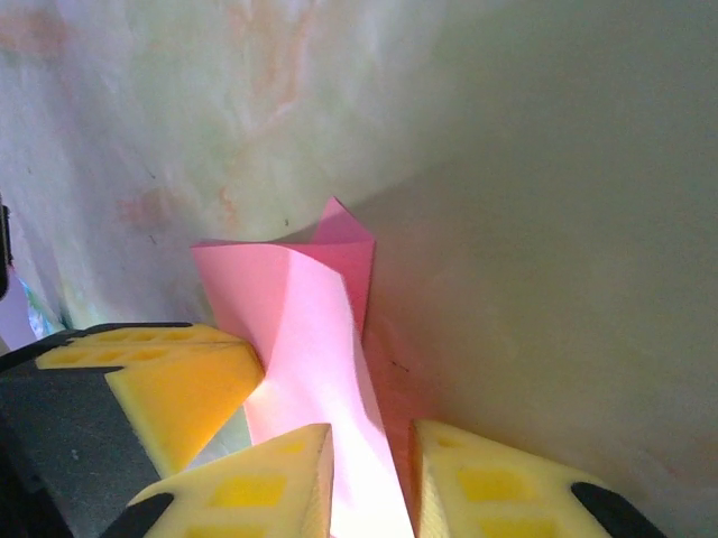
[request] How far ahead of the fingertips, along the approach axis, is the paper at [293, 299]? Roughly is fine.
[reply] About 3 cm along the axis.
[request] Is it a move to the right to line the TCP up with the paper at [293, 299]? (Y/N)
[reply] N
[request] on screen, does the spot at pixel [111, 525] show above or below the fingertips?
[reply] In the picture, the spot at pixel [111, 525] is below the fingertips.
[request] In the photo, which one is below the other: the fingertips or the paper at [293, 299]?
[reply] In the photo, the fingertips are below the paper at [293, 299].
